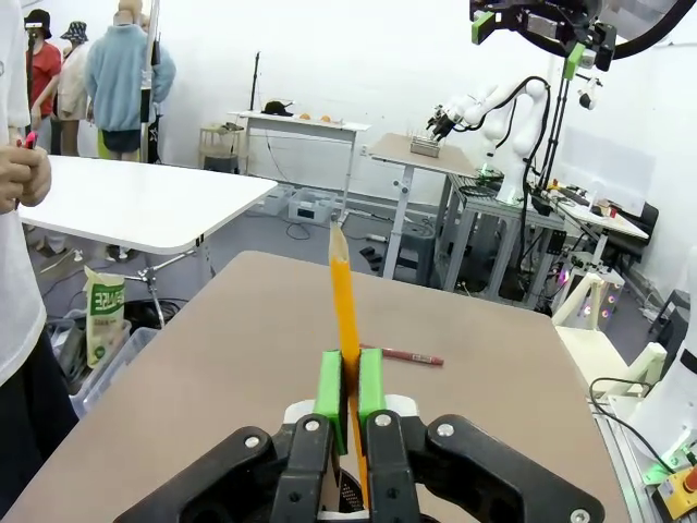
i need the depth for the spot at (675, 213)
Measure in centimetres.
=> Maybe 266.8 centimetres.
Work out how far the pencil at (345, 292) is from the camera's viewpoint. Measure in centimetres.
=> Close to 13.7 centimetres.
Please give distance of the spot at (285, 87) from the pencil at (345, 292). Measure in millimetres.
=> I'd say 4136 millimetres.
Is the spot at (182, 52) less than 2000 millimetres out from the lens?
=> no
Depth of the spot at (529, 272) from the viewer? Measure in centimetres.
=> Approximately 257.8 centimetres.
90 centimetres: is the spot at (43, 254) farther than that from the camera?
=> yes
